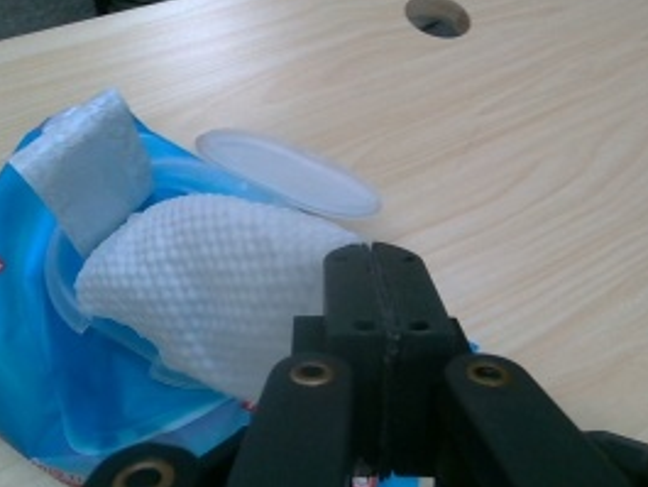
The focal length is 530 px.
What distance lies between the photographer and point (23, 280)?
0.175 metres

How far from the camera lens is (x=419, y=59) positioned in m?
0.361

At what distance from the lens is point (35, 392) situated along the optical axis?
0.172 metres

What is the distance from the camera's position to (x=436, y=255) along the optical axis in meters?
0.278

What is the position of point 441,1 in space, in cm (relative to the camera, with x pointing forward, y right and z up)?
(40.3, 8.8, 18.2)

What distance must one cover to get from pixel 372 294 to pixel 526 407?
0.108ft

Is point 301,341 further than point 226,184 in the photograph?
No

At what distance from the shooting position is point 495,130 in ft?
1.095

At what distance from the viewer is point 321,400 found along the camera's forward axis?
0.217ft

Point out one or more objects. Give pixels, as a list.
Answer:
- white wipe [204, 287]

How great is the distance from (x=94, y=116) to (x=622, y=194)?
29.6 centimetres

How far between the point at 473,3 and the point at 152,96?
251 millimetres

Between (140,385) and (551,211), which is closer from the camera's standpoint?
(140,385)

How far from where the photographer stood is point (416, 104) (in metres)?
0.337

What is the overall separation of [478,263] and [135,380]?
17.9 centimetres

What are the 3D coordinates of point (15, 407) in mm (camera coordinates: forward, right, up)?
(171, -101, -54)

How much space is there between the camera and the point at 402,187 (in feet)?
0.983
